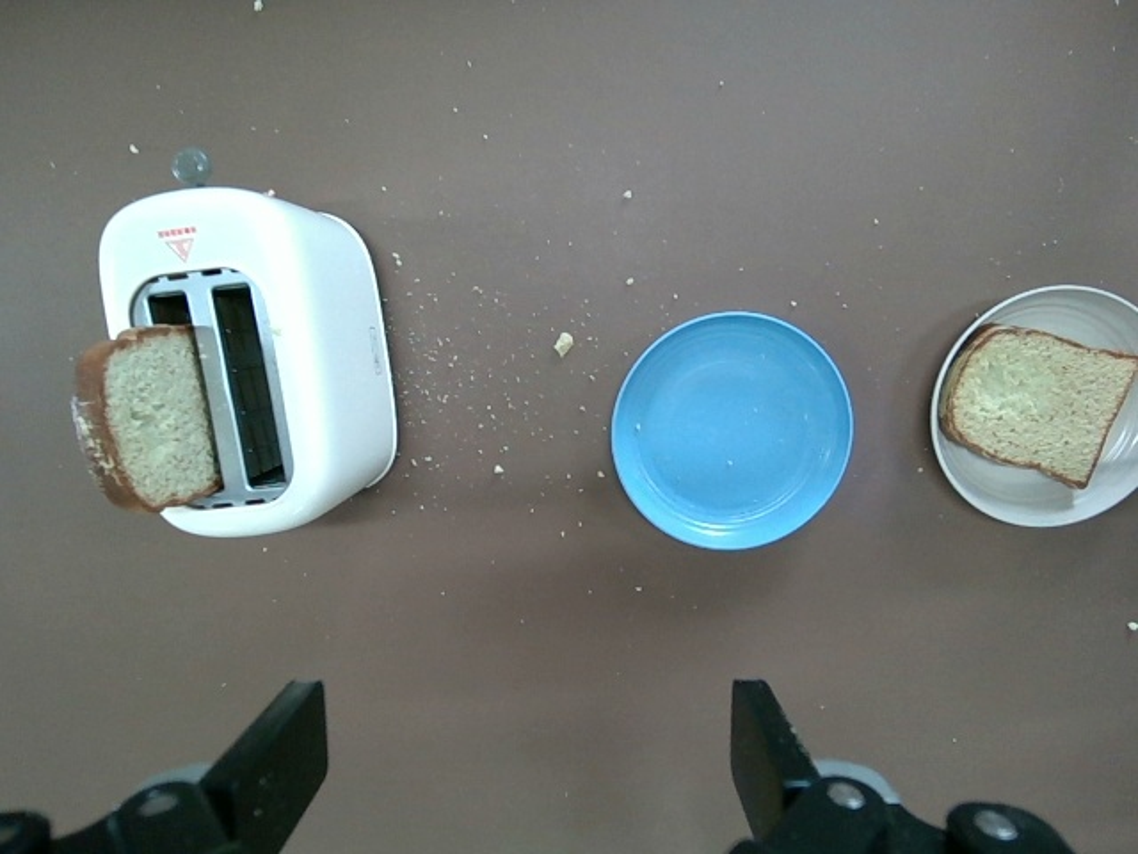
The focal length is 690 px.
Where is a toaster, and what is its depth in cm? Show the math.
Position in the image: (271, 276)
Opposite edges: (222, 188), (279, 530)
Size in the image = √((279 - 222)² + (530 - 188)²) = 347 px
Real size ≈ 21.4 cm
Distance from the camera = focal length · real size / size in the image = 690 · 21.4 / 347 = 42.6 cm
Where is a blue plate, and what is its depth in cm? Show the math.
Position in the image: (733, 418)
Opposite edges: (612, 431), (852, 431)
Size in the image = 852 - 612 = 240 px
Real size ≈ 19.5 cm
Distance from the camera = focal length · real size / size in the image = 690 · 19.5 / 240 = 56.1 cm
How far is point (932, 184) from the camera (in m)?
0.548
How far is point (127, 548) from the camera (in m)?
0.620
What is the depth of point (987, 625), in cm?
60.7
